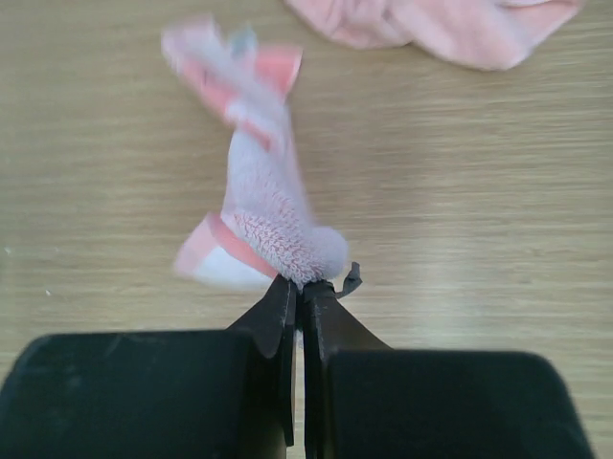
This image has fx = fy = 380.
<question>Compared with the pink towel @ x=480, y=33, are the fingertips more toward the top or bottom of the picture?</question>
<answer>The fingertips are nearer the bottom of the picture than the pink towel @ x=480, y=33.</answer>
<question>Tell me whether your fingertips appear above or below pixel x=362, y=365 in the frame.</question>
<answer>The fingertips appear above pixel x=362, y=365 in the frame.</answer>
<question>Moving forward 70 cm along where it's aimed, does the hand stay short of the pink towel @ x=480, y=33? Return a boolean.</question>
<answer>false</answer>
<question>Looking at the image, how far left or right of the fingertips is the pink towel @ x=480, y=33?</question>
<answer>16.9 cm right to line up with the pink towel @ x=480, y=33.</answer>
